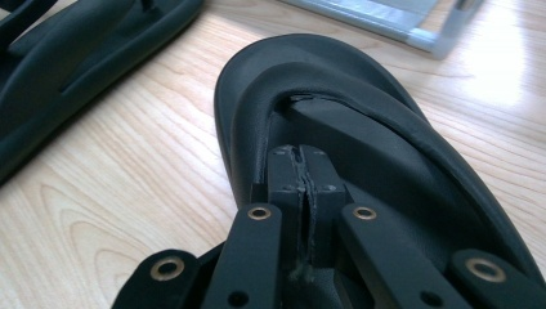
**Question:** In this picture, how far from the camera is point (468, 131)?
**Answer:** roughly 16.1cm

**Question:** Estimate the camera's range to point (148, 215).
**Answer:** roughly 17.3cm

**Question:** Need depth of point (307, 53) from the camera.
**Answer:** roughly 19.0cm

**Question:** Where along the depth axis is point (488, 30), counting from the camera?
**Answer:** roughly 19.2cm

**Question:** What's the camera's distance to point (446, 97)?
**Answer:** roughly 17.4cm

